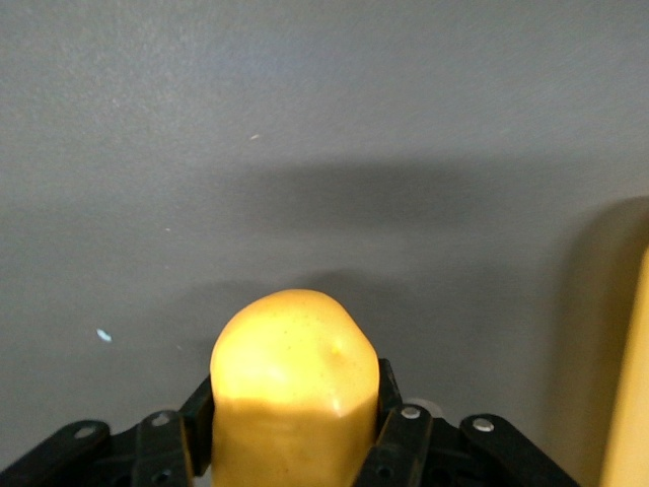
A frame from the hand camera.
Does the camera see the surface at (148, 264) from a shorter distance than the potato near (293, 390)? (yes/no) No.
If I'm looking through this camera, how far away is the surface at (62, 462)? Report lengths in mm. Approximately 94 millimetres.
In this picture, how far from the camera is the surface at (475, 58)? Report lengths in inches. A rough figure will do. 6 inches from the camera.
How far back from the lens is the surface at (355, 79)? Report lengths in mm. I'd estimate 153 millimetres.
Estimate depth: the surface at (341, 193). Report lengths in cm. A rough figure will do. Roughly 16 centimetres.
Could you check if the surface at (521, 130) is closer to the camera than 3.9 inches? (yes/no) No.
